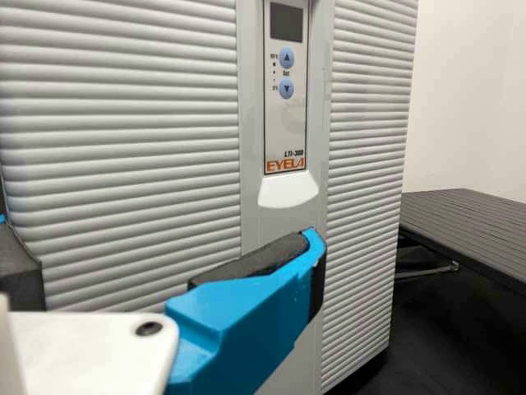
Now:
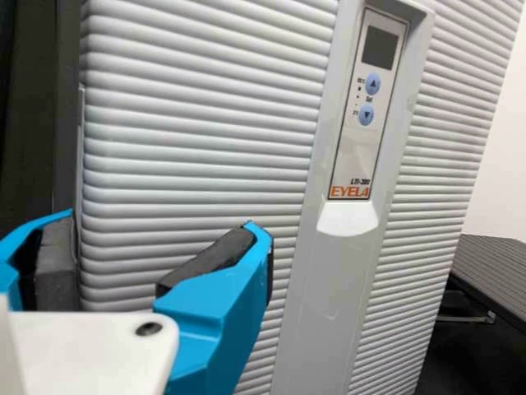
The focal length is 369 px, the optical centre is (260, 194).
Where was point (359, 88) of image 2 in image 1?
[274, 63]
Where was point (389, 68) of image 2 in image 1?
[300, 41]
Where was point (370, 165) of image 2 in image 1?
[300, 136]
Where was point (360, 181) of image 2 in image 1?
[293, 153]
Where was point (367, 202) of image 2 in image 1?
[304, 171]
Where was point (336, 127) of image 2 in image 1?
[259, 104]
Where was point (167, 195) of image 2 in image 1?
[97, 193]
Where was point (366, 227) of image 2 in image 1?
[307, 196]
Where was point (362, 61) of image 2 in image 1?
[271, 37]
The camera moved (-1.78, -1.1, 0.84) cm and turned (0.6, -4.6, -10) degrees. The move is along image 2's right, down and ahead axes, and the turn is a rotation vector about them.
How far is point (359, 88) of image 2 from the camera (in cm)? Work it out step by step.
Same point in image 1: (274, 63)
Lens distortion: small
With the camera's turn undone = (274, 63) rotated by (-0.6, 4.6, 10) degrees = (326, 73)
Shift in x = 326 - 359 = -33 px
Pixels from centre = 326 - 260 = 66 px
Depth = (focal length * move right - pixels from centre * move ahead) / shift = (369 * (-1.78) - 66 * 0.84) / (-33) = (-656.82 - 55.44) / (-33) = -712.26 / (-33) = 21.6 cm
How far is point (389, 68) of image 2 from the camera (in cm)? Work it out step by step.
Same point in image 1: (300, 41)
Lens distortion: small
With the camera's turn undone = (300, 41) rotated by (-0.6, 4.6, 10) degrees = (356, 55)
Shift in x = 356 - 389 = -33 px
Pixels from centre = 356 - 260 = 96 px
Depth = (focal length * move right - pixels from centre * move ahead) / shift = (369 * (-1.78) - 96 * 0.84) / (-33) = (-656.82 - 80.64) / (-33) = -737.46 / (-33) = 22.3 cm
